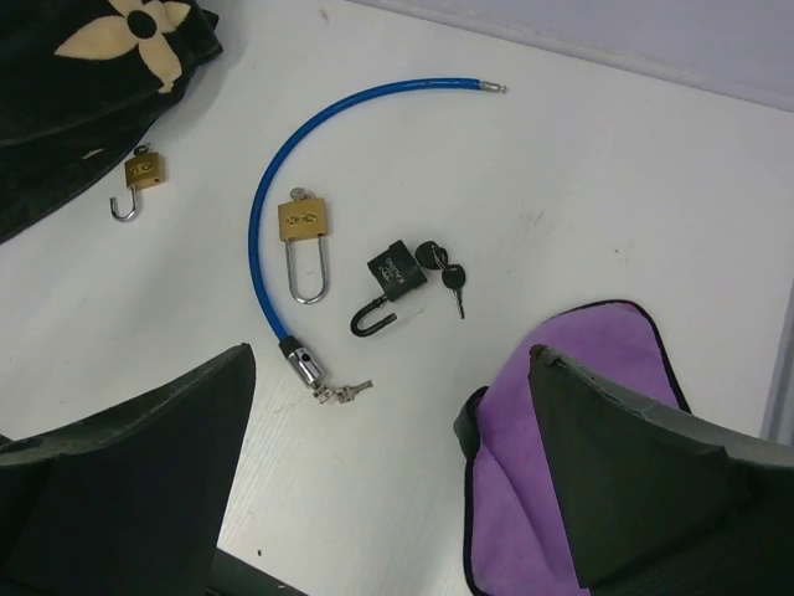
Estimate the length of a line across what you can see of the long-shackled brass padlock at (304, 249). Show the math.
Real span: about 14.2 cm
Endpoints: (301, 189), (308, 303)
Apparent span = sqrt((308 - 301)^2 + (303 - 189)^2) = 114 px
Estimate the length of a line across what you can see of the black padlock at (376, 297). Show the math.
Real span: about 10.4 cm
Endpoints: (351, 328), (411, 255)
Apparent span = sqrt((411 - 351)^2 + (328 - 255)^2) = 94 px
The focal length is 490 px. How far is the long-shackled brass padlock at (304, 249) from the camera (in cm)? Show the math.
Distance = focal length * real span / apparent span = 490 * 14.2 / 114 = 61.0 cm
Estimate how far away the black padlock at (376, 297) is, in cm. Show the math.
Distance = focal length * real span / apparent span = 490 * 10.4 / 94 = 54.2 cm
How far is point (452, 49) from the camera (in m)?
0.645
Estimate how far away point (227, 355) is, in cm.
13.1
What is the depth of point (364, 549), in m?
0.482
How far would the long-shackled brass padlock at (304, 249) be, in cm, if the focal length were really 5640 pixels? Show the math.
Distance = focal length * real span / apparent span = 5640 * 14.2 / 114 = 702.5 cm
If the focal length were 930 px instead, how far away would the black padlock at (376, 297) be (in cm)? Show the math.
Distance = focal length * real span / apparent span = 930 * 10.4 / 94 = 102.9 cm
